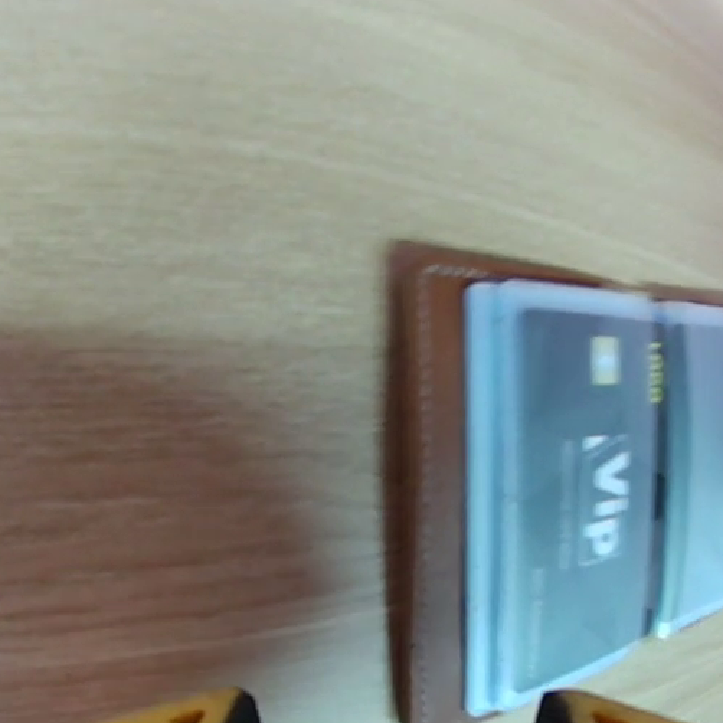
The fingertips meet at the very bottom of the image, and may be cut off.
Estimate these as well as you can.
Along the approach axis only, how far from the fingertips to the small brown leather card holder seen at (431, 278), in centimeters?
6.0 centimeters along the approach axis.
